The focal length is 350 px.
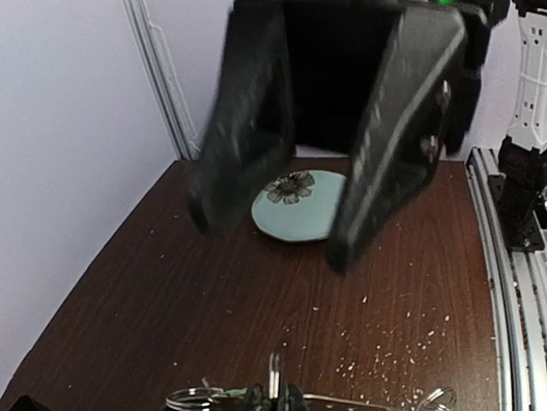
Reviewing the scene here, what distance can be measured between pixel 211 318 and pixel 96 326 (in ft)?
0.665

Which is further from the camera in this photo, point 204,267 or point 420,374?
point 204,267

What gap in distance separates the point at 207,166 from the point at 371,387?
36.9 cm

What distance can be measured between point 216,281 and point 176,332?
10.4 cm

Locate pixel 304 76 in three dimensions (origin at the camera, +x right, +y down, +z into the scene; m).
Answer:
(0.012, -0.050, 0.128)

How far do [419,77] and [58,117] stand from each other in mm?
648

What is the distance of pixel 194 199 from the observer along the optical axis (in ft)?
0.273

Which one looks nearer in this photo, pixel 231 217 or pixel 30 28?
pixel 231 217

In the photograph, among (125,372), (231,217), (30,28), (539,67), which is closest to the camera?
(231,217)

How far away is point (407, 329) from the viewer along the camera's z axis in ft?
1.322

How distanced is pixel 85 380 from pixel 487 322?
1.860 ft

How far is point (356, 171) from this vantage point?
0.247 feet

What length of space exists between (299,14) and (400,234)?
0.485 m

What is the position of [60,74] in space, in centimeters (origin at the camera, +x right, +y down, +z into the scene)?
(-39.6, -24.9, 53.8)

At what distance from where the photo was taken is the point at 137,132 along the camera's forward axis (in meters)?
0.755

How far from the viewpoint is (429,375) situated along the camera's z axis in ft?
1.139

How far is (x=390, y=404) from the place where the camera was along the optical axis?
1.089ft

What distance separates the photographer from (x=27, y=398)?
32.8 centimetres

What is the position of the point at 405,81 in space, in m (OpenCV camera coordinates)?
(0.034, -0.032, 0.081)

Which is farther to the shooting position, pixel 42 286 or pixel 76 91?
pixel 76 91

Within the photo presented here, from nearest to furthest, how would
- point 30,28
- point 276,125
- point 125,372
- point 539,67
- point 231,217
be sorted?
point 231,217 < point 276,125 < point 539,67 < point 125,372 < point 30,28

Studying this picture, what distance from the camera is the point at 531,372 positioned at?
30.7cm

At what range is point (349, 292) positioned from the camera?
469mm
